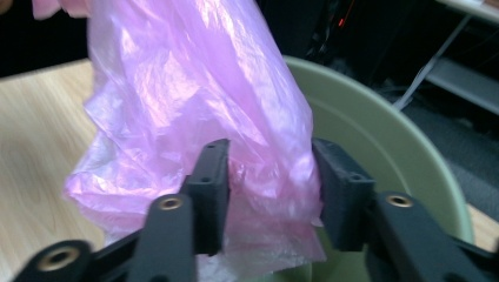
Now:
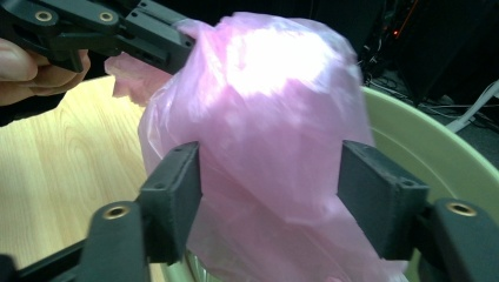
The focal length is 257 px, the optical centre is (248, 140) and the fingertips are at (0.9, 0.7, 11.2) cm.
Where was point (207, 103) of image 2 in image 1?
[130, 52]
